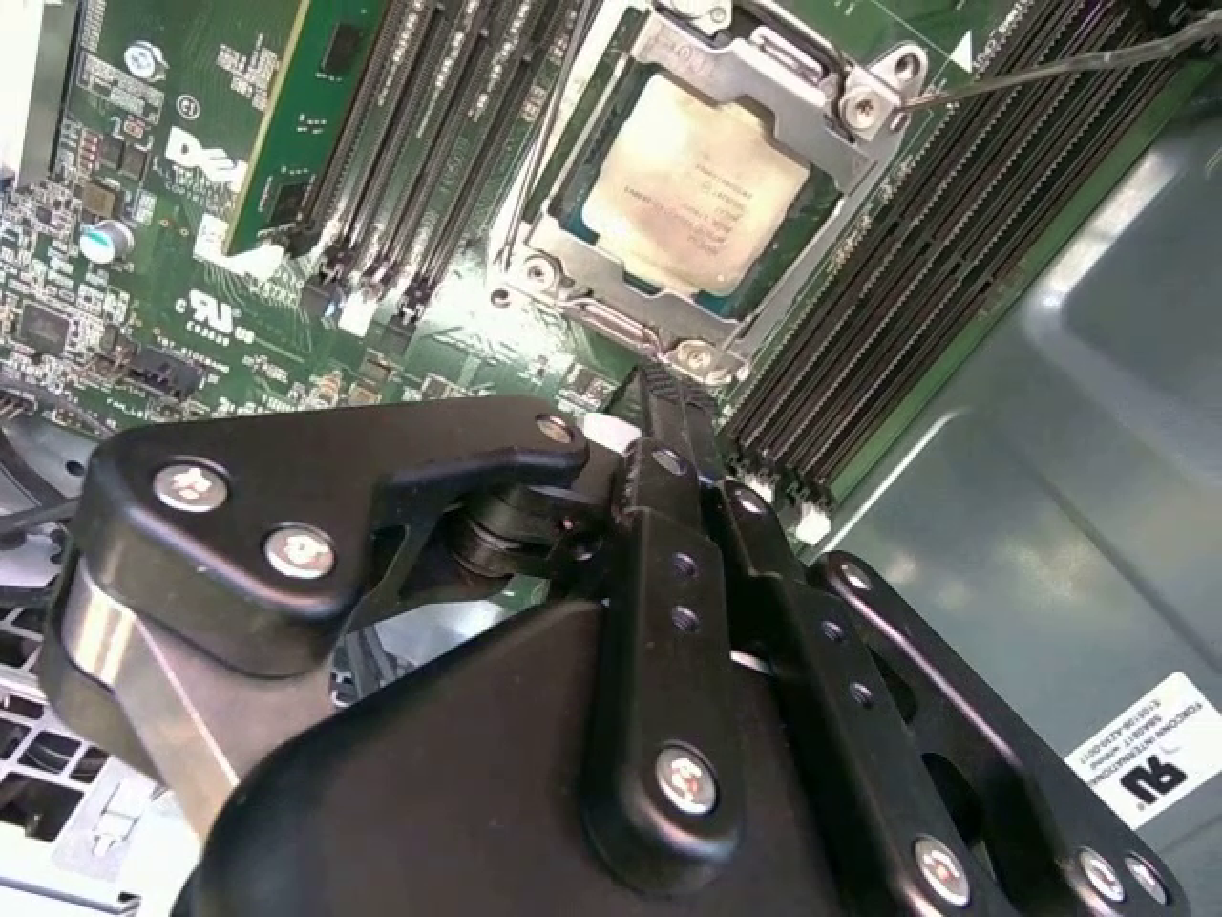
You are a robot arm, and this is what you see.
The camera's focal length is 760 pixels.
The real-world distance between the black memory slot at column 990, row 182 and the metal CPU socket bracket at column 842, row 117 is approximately 41 mm.
